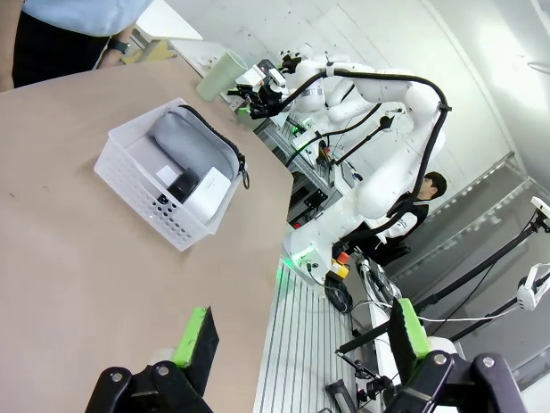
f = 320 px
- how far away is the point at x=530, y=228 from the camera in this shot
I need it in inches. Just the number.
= 21.3
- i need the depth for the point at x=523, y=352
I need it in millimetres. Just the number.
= 1817
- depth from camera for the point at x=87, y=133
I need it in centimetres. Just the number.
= 47.3
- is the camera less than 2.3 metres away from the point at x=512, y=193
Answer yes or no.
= No.
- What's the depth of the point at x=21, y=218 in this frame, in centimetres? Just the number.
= 30.0
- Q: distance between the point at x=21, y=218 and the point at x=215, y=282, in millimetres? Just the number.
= 315
